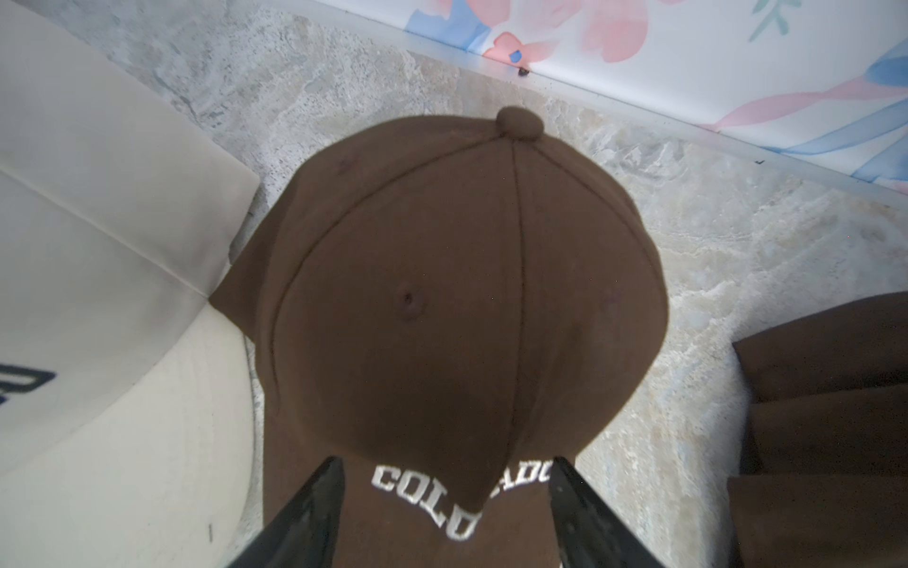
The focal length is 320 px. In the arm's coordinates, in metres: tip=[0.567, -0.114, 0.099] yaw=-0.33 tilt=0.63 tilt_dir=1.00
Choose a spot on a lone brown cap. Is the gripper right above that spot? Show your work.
Lone brown cap: pixel (457, 295)
Going straight down, the gripper lands at: (423, 411)
Offset right in the picture: about 0.000 m
Offset up in the picture: about 0.046 m
Picture right, in the arm's axes = (cos(yaw), sin(yaw)) = (cos(-0.33), sin(-0.33)) = (0.946, -0.324)
Picture up, in the arm's axes = (-sin(yaw), cos(yaw)) = (0.324, 0.946)
Move = offset right * picture right + offset up * picture up = 0.000 * (0.946, -0.324) + 0.046 * (0.324, 0.946) = (0.015, 0.044) m
Goal = tip + move = (0.567, -0.114) + (0.015, 0.044) = (0.582, -0.070) m
Length of the move = sqrt(0.015^2 + 0.044^2) = 0.046 m
Lined up (within 0.02 m)? 0.046 >= 0.02, so no
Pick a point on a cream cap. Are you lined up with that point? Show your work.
Cream cap: pixel (98, 235)
Going straight down, the gripper lands at: (423, 411)
Offset right in the picture: about -0.109 m
Offset up in the picture: about 0.067 m
Picture right, in the arm's axes = (cos(yaw), sin(yaw)) = (cos(-0.33), sin(-0.33)) = (0.946, -0.324)
Picture up, in the arm's axes = (-sin(yaw), cos(yaw)) = (0.324, 0.946)
Move = offset right * picture right + offset up * picture up = -0.109 * (0.946, -0.324) + 0.067 * (0.324, 0.946) = (-0.081, 0.099) m
Goal = tip + move = (0.567, -0.114) + (-0.081, 0.099) = (0.486, -0.015) m
Length of the move = sqrt((-0.081)^2 + 0.099^2) = 0.128 m
Lined up (within 0.02 m)? 0.128 >= 0.02, so no
